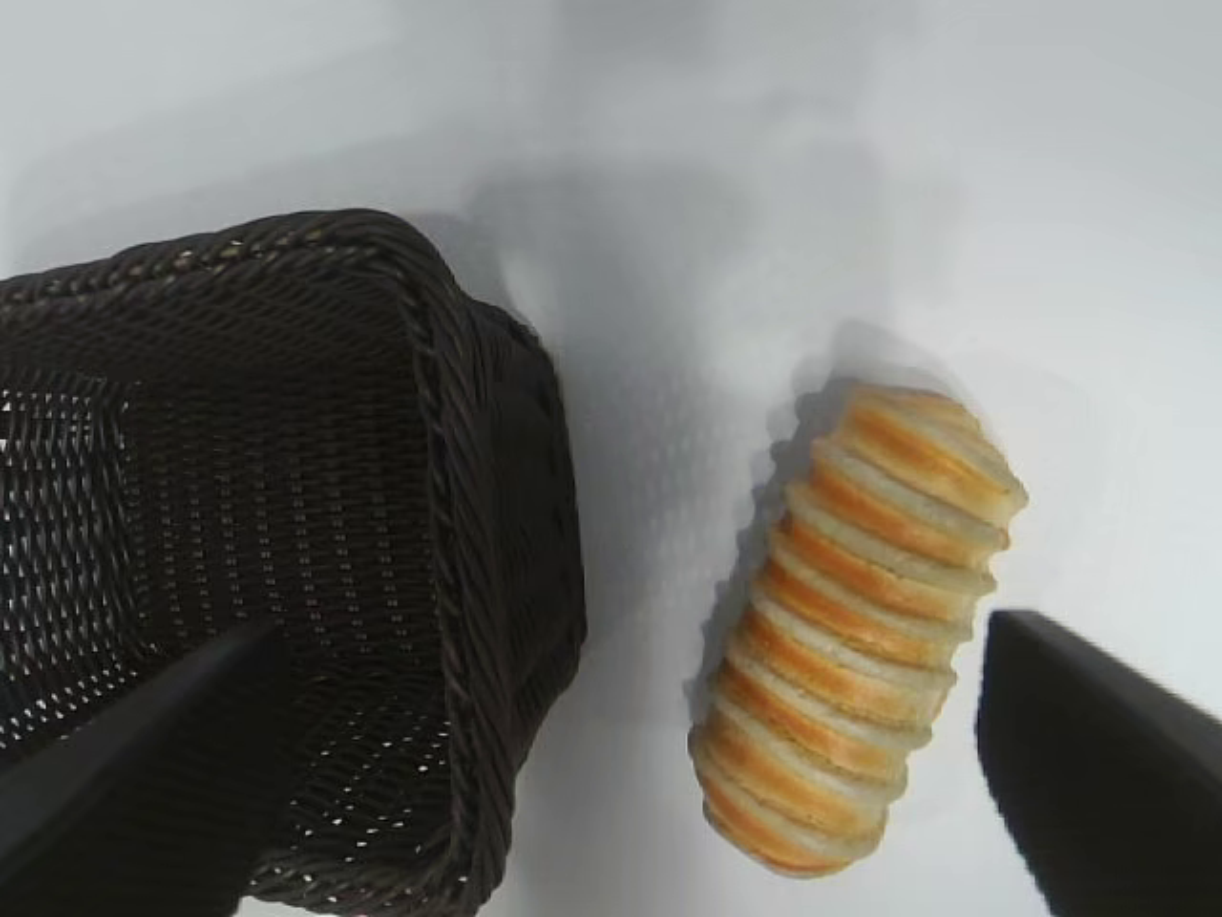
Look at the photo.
Measured end to end, the bread is approximately 138mm.
Measured across, the bread comes to 58mm.
